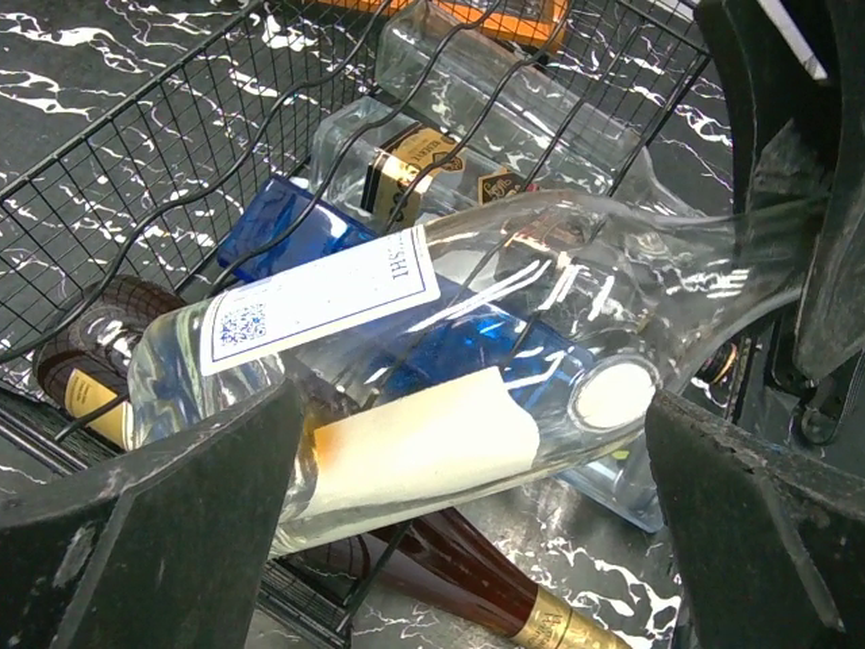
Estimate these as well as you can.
Does the TCP fall short of the dark bottle at [84, 358] after 2 inches along its heading? yes
which way to nudge the arm for the dark bottle at [84, 358], left or right With respect to the fingers, the dark bottle at [84, 358] is located on the left.
